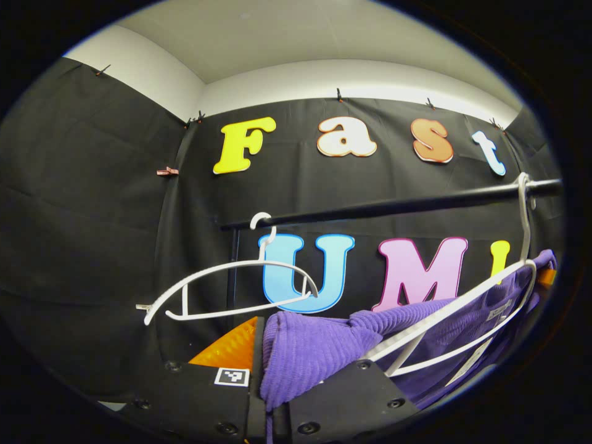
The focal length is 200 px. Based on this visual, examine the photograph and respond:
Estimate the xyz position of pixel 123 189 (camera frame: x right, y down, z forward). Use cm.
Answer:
(-68.6, -16.0, 55.7)

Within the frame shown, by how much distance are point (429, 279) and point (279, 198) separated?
0.604 m

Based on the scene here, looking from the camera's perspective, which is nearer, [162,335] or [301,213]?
[301,213]

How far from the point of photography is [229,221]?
716mm

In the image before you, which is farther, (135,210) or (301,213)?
(135,210)

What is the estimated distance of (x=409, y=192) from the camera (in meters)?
0.588

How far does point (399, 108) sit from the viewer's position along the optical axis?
683 millimetres

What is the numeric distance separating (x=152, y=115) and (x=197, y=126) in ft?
1.030

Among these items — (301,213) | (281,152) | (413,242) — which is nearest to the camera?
(301,213)

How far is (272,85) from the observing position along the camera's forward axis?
1280 mm

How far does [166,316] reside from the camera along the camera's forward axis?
0.625m

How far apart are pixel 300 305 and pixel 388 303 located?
286 millimetres

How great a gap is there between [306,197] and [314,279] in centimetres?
30.5

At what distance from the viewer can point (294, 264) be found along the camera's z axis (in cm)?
61.0

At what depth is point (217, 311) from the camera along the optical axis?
2.088ft

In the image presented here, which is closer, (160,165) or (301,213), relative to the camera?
(301,213)

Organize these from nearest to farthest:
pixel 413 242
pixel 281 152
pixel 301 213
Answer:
pixel 301 213, pixel 413 242, pixel 281 152

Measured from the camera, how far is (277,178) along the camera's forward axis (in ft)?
2.342

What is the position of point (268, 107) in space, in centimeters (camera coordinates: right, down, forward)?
(-11.7, -67.5, 85.7)

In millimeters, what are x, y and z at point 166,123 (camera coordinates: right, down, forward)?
(-686, -633, 784)

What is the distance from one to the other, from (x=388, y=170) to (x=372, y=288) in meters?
0.449

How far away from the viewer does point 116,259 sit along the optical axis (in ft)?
1.628

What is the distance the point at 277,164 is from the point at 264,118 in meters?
0.343
